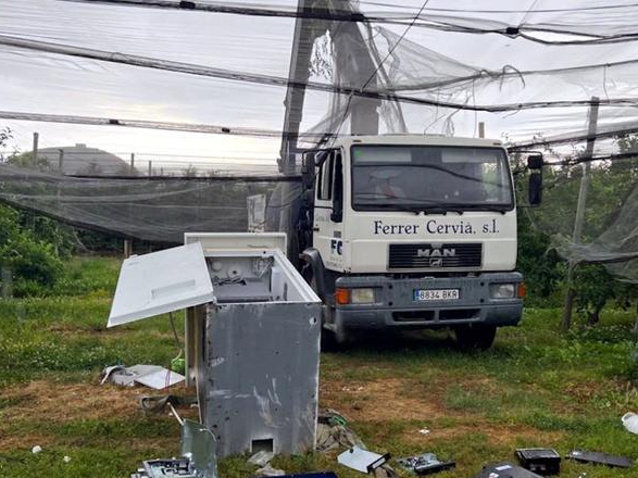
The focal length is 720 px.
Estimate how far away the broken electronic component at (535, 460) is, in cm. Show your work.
Edges: (516, 458), (561, 458)
Physical size ≈ 29.0 cm
Size in the image = 561 − 516 = 45 px
Distance from the camera = focal length × physical size / size in the image = 720 × 29.0 / 45 = 464.0 cm
